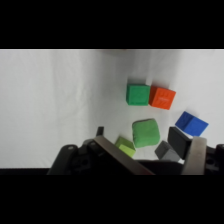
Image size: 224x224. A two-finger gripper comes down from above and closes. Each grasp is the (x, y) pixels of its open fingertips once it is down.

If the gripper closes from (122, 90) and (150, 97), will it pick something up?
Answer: No

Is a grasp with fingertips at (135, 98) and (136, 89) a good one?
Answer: No

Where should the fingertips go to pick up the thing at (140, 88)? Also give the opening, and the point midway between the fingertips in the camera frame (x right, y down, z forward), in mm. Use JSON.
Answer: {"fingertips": [[136, 78], [136, 108]], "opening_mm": 88, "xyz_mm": [72, -58, 358]}

